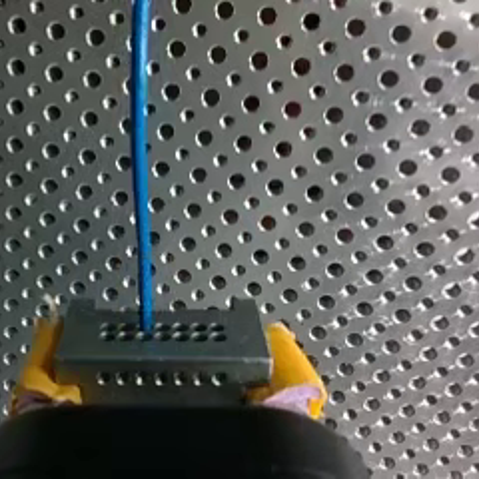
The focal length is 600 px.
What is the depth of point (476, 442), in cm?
35.2
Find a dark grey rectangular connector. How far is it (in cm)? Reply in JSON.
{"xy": [190, 364], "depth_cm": 11.2}
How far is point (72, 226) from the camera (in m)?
0.337
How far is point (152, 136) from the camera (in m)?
0.309
